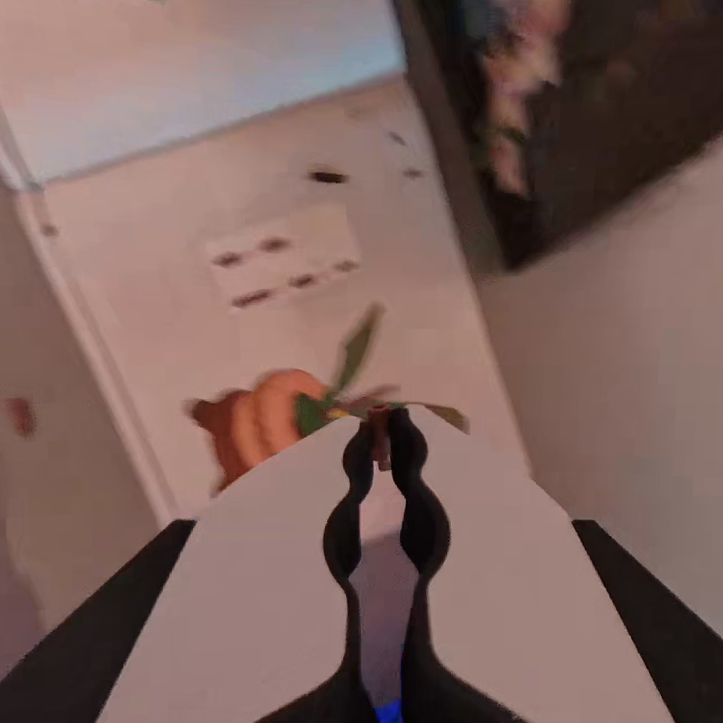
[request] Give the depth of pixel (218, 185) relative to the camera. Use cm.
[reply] 29.1 cm
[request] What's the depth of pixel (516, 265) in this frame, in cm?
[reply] 28.8 cm
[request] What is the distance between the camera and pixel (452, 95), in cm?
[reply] 29.6 cm
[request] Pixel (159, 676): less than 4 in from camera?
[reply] yes
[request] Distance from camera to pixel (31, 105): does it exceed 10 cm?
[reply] yes
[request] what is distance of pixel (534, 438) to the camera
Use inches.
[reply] 11.6 in
